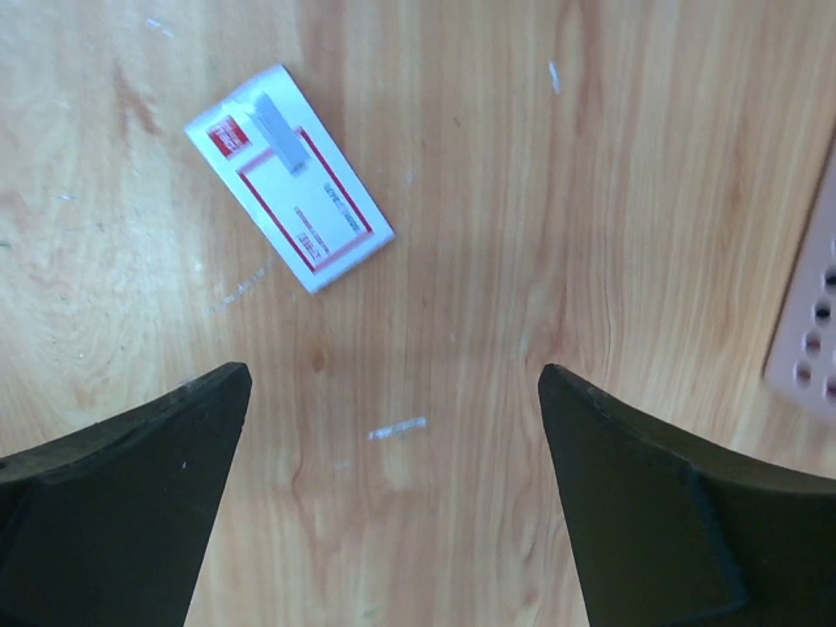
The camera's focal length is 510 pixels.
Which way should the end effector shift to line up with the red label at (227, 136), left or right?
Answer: left
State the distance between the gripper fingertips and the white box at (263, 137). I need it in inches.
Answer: ~3.5 inches
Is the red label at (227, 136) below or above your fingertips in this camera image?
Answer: above
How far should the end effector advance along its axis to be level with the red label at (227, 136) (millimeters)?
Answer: ~69 millimeters
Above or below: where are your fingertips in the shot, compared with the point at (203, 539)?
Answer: above
